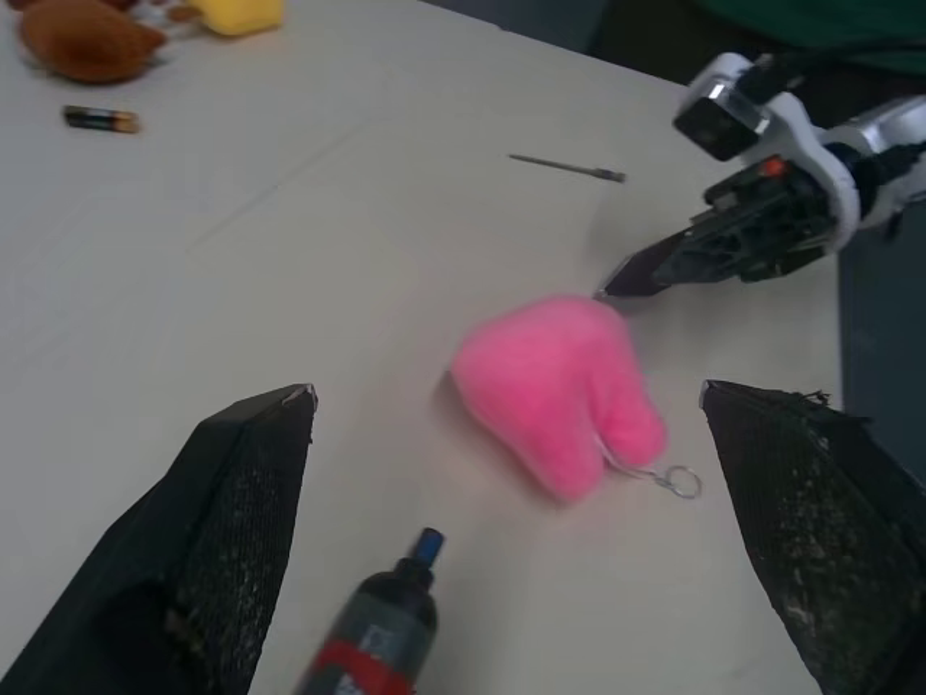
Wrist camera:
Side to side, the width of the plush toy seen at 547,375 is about 76 millimetres.
